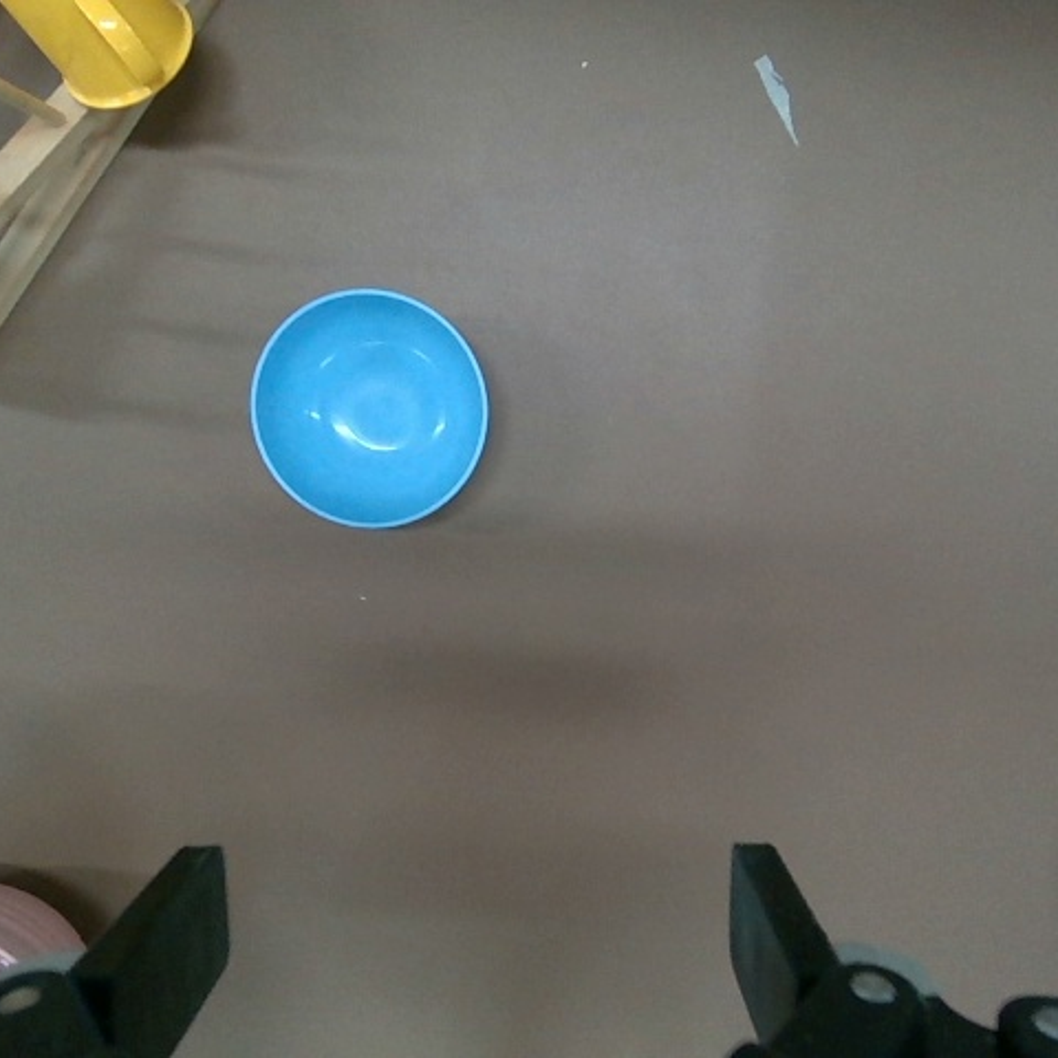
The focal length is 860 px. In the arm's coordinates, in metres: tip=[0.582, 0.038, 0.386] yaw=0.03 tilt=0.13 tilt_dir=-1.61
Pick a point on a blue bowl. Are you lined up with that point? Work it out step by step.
Blue bowl: pixel (369, 408)
Going straight down, the gripper lands at: (524, 504)
Gap right in the picture ≈ -0.093 m
Gap up in the picture ≈ 0.063 m
Picture right, in the arm's axes = (cos(yaw), sin(yaw)) = (cos(0.03), sin(0.03)) = (1.000, 0.030)
Picture up, in the arm's axes = (-sin(yaw), cos(yaw)) = (-0.030, 1.000)
Move = gap right · picture right + gap up · picture up = -0.093 · (1.000, 0.030) + 0.063 · (-0.030, 1.000) = (-0.095, 0.060) m
Goal = tip + move = (0.582, 0.038) + (-0.095, 0.060) = (0.487, 0.098) m
Distance to move = √((-0.095)² + 0.060²) = 0.112 m
Lined up (within 0.02 m)? 0.112 ≥ 0.02, so no
